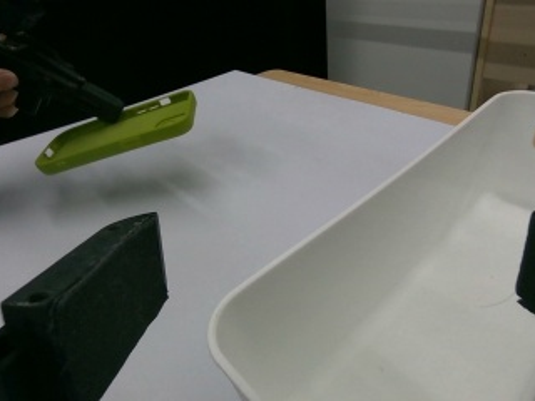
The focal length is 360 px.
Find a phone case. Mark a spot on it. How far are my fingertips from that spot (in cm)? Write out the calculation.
Where the fingertips would meet: at (335, 221), depth ≈ 11.2 cm
Phone case: at (116, 129), depth ≈ 35.8 cm
Forward = object depth - fingertip depth = 35.8 - 11.2 = 24.6 cm
Right of the fingertips ≈ -19.8 cm
Down from the fingertips ≈ -7.7 cm
Distance = sqrt(forward^2 + right^2 + down^2) = sqrt(24.6^2 + (-19.8)^2 + (-7.7)^2) = 32.5 cm
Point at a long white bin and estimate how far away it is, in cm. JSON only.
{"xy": [420, 192], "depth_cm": 21.9}
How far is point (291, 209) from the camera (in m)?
0.334
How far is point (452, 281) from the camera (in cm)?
24.6
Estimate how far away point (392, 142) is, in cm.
42.0
